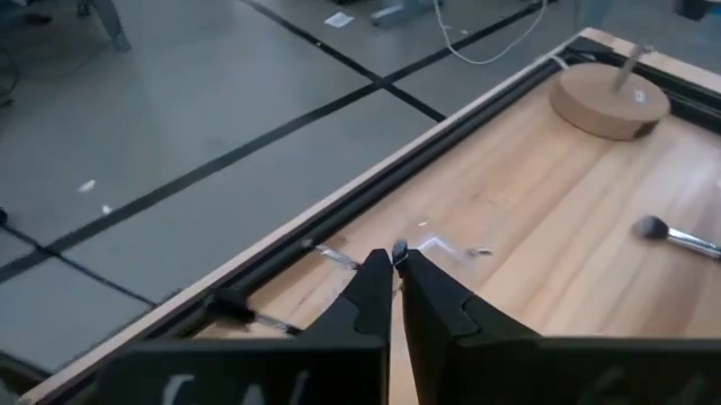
Is the surface at (385, 178) out past 17 cm from the camera? True or false? -> True
Is the surface at (145, 95) out past 100 cm from the camera? True or false? -> True
Is the surface at (371, 18) out past 100 cm from the camera? True or false? -> True
Is the surface at (537, 329) out past 52 cm from the camera? True or false? -> False
Is the surface at (107, 268) out past 300 cm from the camera? True or false? -> False
Is the surface at (275, 124) out past 77 cm from the camera? True or false? -> True
Between the surface at (107, 268) and the surface at (537, 329), how far is it, in cm? -> 140 cm
Report the depth value at the surface at (419, 75). Measure in cm. -> 211 cm
